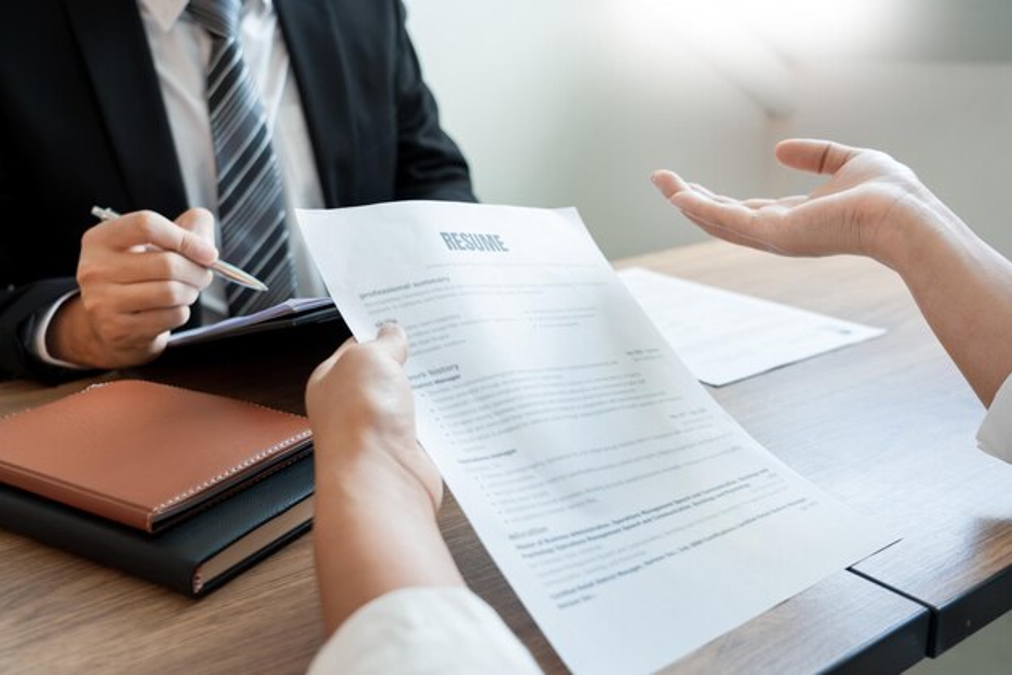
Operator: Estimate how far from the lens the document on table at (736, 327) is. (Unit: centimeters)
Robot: 101.6
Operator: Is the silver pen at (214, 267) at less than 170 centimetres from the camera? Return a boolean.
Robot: true
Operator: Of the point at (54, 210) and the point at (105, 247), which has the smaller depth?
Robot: point at (105, 247)
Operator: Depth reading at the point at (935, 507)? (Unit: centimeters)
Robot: 74.1
